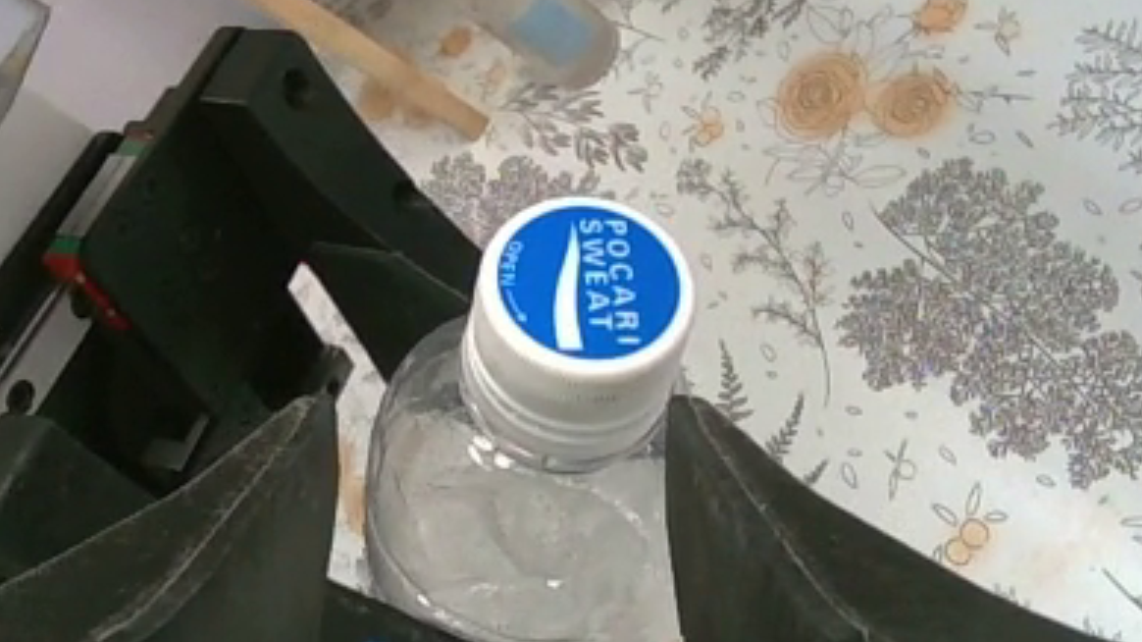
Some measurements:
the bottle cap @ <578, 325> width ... 0.03 metres
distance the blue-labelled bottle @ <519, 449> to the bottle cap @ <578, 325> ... 0.03 metres
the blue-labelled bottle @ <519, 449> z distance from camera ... 0.17 metres
